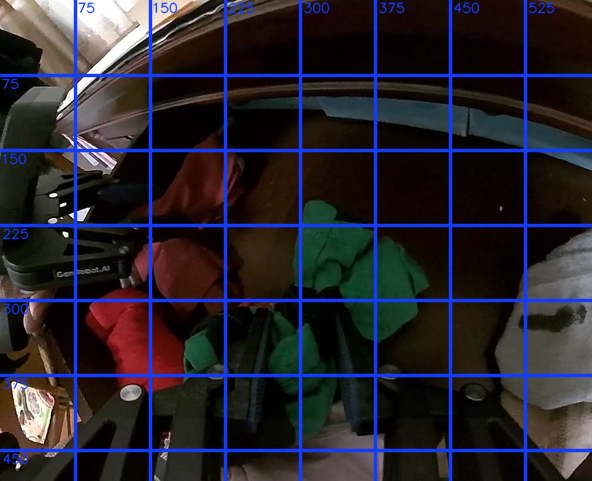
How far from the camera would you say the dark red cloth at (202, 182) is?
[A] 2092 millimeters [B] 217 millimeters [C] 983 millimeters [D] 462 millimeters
[B] 217 millimeters
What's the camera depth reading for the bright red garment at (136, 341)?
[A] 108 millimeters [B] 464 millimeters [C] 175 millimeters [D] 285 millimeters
[C] 175 millimeters
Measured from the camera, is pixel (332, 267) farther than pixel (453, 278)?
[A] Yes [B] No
[B] No
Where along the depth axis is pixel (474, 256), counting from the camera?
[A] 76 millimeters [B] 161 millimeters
[B] 161 millimeters
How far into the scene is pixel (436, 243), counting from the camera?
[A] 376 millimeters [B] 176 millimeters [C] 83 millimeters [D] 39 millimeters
[B] 176 millimeters
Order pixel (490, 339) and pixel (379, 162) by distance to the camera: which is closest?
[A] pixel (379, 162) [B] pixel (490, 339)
[B] pixel (490, 339)
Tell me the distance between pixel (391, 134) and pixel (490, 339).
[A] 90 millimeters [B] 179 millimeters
[B] 179 millimeters
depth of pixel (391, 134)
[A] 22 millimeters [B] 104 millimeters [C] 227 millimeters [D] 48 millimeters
[C] 227 millimeters
